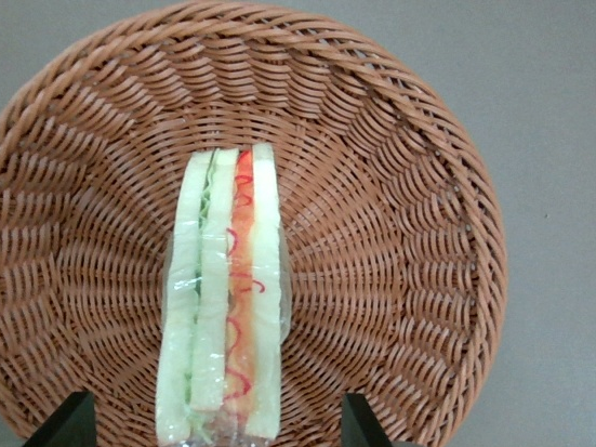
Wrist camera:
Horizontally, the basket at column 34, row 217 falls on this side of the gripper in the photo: left
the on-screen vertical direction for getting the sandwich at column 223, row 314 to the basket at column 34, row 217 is up
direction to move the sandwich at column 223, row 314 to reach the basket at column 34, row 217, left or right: left
